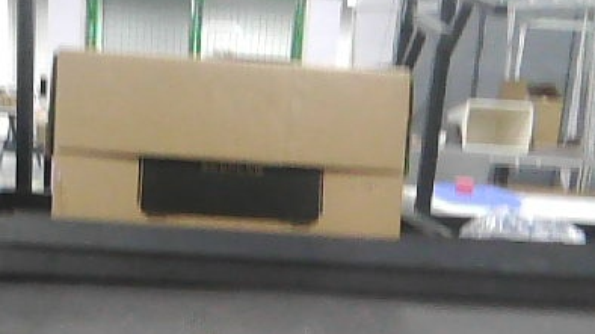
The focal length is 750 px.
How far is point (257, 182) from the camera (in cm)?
95.5
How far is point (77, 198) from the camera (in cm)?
94.8
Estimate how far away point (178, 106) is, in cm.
93.8
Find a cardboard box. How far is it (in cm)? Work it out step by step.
Position in the image: (230, 145)
Endpoints: (51, 134), (405, 154)
Size in pixels = √((405 − 51)² + (154 − 134)²) = 355 px
Actual size ≈ 45.9 cm
Depth = focal length × actual size / size in pixels = 750 × 45.9 / 355 = 97.0 cm
